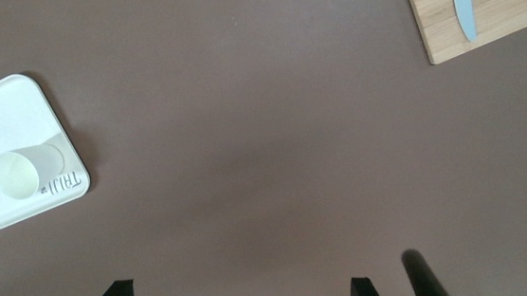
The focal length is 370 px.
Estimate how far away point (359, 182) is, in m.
0.596
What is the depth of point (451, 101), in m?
0.551
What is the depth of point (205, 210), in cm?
62.6
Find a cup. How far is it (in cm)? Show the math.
Location: (19, 172)
Edges: (20, 149), (34, 192)
Size in pixels = √((34 − 20)² + (192 − 149)²) = 45 px
True size ≈ 6.8 cm
Depth = focal length × true size ÷ size in pixels = 370 × 6.8 ÷ 45 = 55.9 cm
